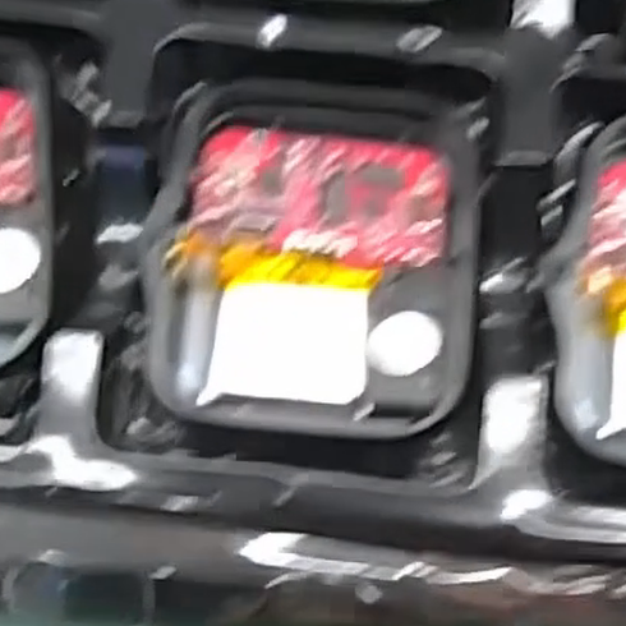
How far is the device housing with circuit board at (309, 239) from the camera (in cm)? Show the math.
Edge pixels: (311, 88), (311, 437)
Physical span ≈ 4.2 cm
Apparent span = 437 - 88 = 349 px
Focal length ≈ 930 px
Depth = focal length × physical span / apparent span = 930 × 4.2 / 349 = 11.2 cm
